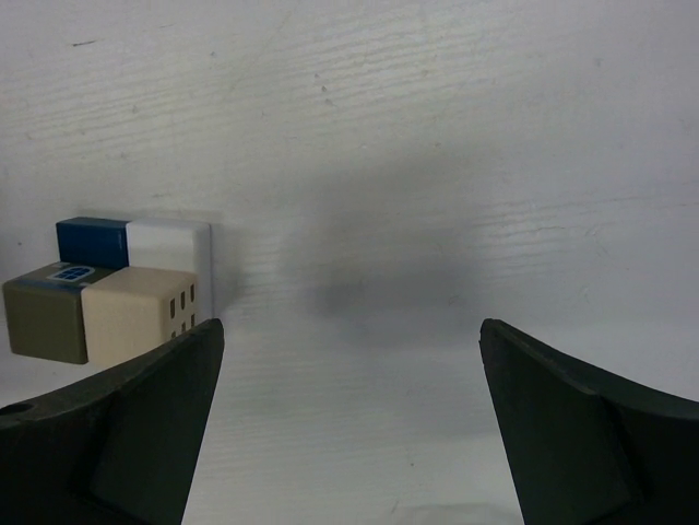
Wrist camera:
Operator: Would you say the dark blue block at x=91, y=241 is to the left of my fingertips? Return JSON.
Robot: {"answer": true}
Operator: which direction should the gripper slide sideways so it gets farther from the tan cube at x=137, y=308? Return JSON.
Robot: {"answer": "right"}
Operator: As pictured, are the gripper fingers to the left or the right of the white block at x=161, y=243? Return JSON.
Robot: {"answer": "right"}
Operator: Would the fingertips go beyond being level with the dark blue block at x=91, y=241 if the gripper moved 8 cm the way it points? Return JSON.
Robot: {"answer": true}
